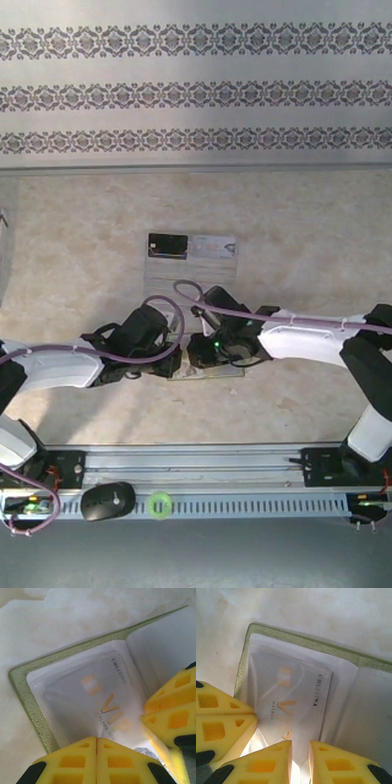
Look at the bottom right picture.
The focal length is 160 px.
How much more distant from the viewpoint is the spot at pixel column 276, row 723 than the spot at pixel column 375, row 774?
It's 0.047 metres deeper.
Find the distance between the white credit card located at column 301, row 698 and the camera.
Maybe 0.094 metres.
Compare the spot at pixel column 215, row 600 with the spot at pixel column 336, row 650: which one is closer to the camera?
The spot at pixel column 336, row 650 is closer to the camera.
